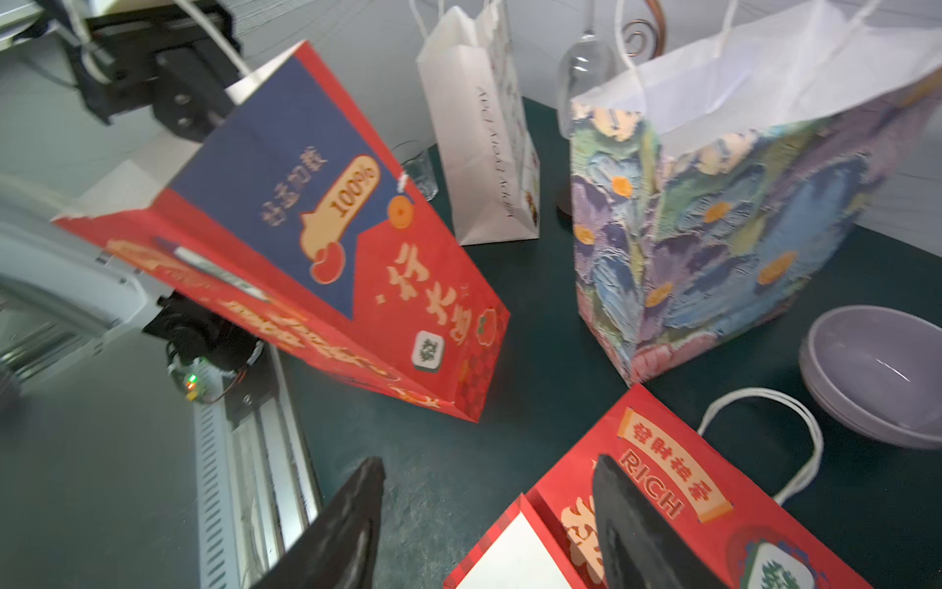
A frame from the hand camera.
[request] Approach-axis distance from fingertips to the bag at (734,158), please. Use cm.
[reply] 13.1 cm
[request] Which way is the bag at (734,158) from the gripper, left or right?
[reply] right
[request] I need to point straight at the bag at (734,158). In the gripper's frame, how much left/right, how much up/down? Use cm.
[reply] 13.6 cm to the right; 6.6 cm up
